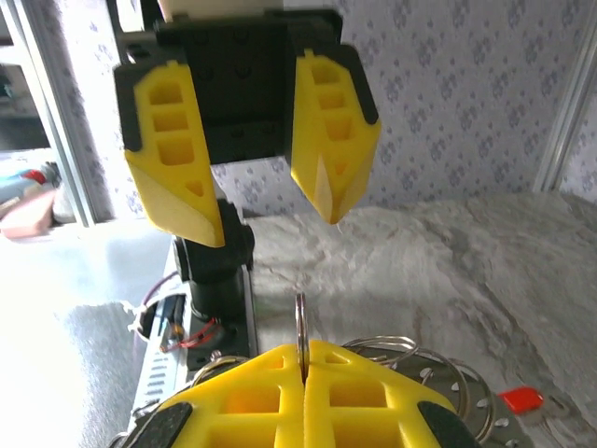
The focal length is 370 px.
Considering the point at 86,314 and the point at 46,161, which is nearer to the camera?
the point at 86,314

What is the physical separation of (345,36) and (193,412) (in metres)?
0.700

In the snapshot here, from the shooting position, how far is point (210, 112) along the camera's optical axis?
16.7 centimetres

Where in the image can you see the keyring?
(300, 322)

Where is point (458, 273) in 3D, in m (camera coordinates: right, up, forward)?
(0.241, -0.075, 0.552)

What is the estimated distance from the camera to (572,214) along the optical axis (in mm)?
717

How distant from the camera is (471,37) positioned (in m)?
0.689

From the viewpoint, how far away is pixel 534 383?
38.0cm

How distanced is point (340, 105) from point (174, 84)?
60 mm

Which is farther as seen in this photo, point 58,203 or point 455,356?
point 58,203

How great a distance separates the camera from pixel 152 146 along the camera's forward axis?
115 millimetres

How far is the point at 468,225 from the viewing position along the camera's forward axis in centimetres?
68.4

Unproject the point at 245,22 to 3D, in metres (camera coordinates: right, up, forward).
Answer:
(-0.022, 0.081, 0.145)

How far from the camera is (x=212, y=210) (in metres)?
0.111

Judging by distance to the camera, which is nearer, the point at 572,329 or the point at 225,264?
the point at 225,264

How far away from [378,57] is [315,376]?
707 millimetres

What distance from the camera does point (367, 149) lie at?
12.7 cm

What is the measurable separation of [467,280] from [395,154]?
0.337 meters
